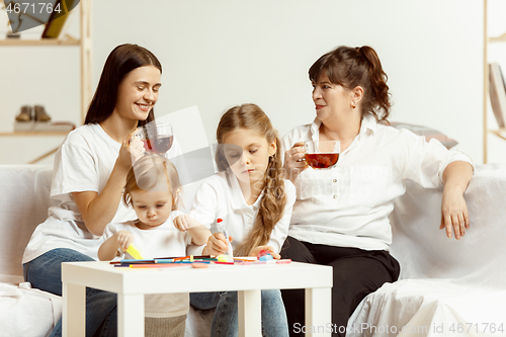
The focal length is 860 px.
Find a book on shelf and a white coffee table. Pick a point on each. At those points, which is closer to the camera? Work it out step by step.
Book on shelf: pixel (44, 127), depth ≈ 370.5 cm
White coffee table: pixel (193, 282), depth ≈ 189.2 cm
Depths: 189.2 < 370.5
Answer: white coffee table
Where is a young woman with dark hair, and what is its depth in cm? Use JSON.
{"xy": [95, 180], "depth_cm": 252.2}
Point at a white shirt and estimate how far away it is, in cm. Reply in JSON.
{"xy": [362, 183], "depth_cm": 269.0}
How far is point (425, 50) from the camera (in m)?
3.677
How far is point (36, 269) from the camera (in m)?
2.464
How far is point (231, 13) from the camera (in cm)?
338.1
